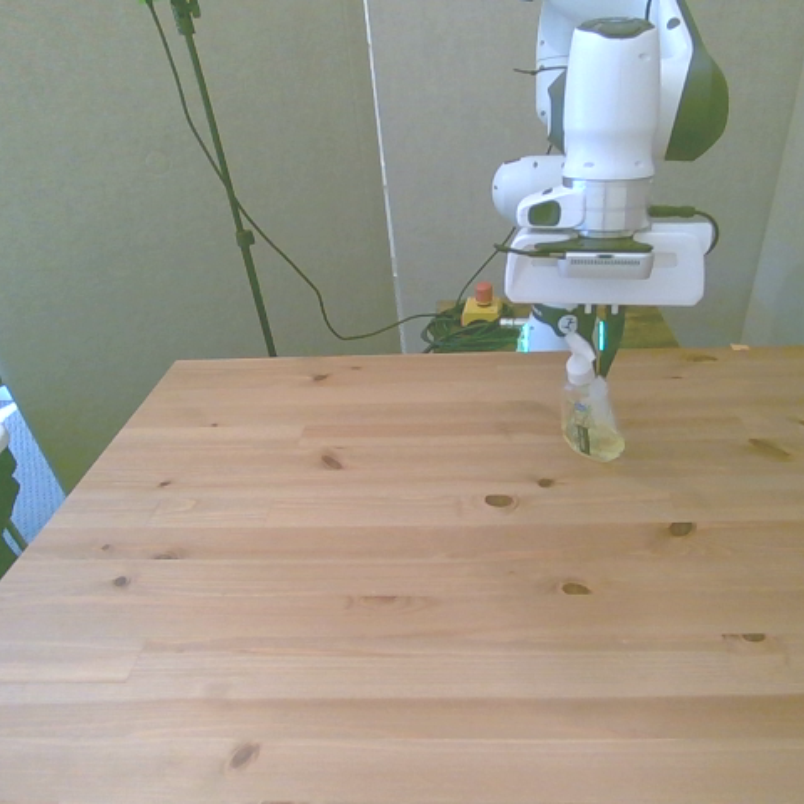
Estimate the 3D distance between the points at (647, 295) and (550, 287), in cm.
9.6
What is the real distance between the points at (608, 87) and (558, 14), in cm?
30.6
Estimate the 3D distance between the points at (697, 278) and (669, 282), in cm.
2.7
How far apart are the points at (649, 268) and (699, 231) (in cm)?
5.8
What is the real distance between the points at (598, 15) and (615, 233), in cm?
31.8
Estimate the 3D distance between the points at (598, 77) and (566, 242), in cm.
14.5
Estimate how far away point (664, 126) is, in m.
0.65
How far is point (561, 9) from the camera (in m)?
0.78
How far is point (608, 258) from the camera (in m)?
0.65
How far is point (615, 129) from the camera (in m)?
0.58
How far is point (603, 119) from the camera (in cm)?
57.5
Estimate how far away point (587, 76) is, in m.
0.57
